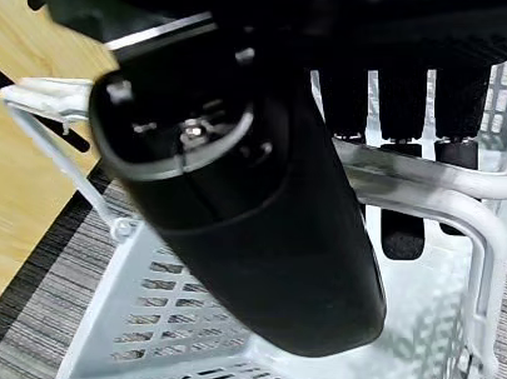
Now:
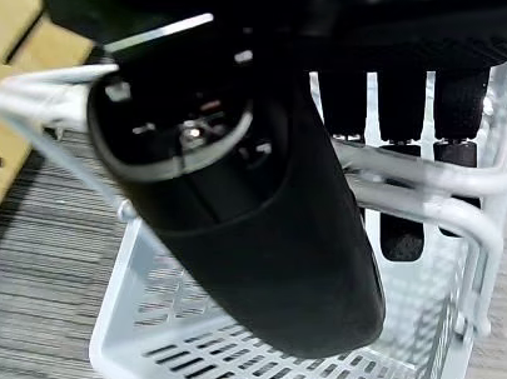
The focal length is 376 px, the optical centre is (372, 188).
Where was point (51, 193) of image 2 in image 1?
hidden
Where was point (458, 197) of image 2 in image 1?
moved
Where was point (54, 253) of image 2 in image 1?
hidden
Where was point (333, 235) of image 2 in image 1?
on the gripper
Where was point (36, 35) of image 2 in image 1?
hidden
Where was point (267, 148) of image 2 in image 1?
on the gripper
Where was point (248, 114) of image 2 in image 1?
on the gripper
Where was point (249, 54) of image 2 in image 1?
on the gripper
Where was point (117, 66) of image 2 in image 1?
on the gripper
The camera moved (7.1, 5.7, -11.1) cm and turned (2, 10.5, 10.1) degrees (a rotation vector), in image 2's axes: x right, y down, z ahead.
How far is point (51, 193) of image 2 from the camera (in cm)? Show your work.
Same point in image 1: hidden, so can't triangulate
Depth ≈ 65.2 cm
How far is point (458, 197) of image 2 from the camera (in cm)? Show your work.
Same point in image 1: it moved, so can't triangulate
Depth ≈ 12.0 cm
